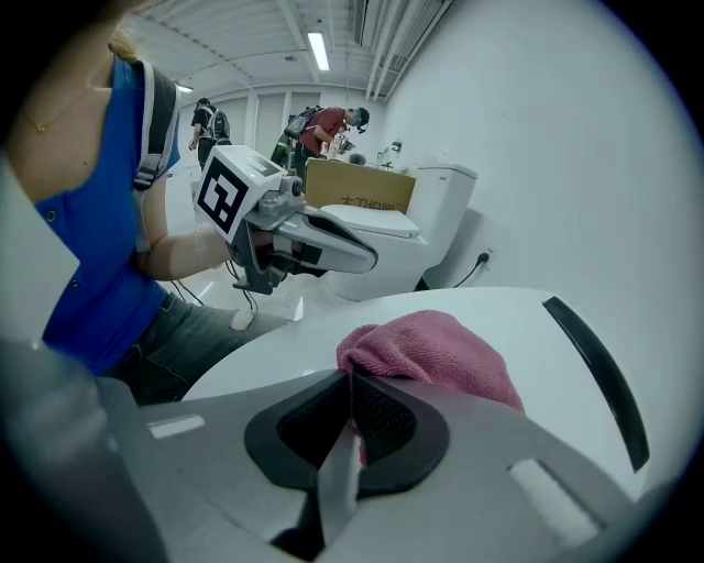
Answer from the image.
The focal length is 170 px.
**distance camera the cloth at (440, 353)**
Approx. 9 cm.

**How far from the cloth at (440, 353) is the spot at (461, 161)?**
Approx. 109 cm.

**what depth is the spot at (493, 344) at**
Approx. 14 cm.

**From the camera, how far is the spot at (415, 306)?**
Approx. 18 cm.

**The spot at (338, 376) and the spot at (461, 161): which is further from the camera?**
The spot at (461, 161).

